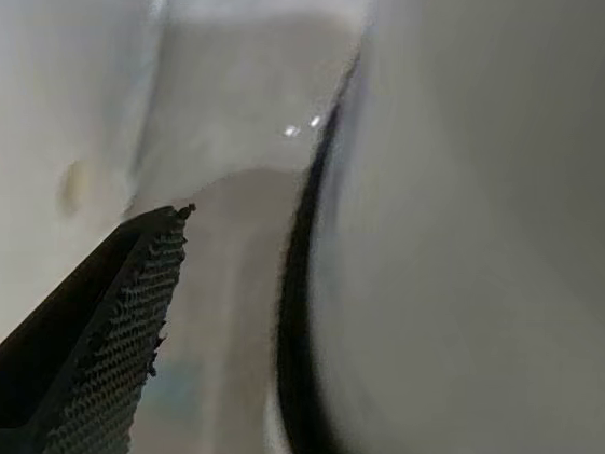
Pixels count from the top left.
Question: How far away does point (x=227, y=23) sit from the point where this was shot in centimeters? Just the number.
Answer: 30.6

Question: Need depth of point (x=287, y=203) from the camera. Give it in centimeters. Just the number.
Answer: 29.0

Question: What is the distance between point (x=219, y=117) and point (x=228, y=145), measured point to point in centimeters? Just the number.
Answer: 1.3

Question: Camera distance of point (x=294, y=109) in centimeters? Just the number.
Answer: 29.7

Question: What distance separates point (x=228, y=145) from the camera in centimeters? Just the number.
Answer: 29.5

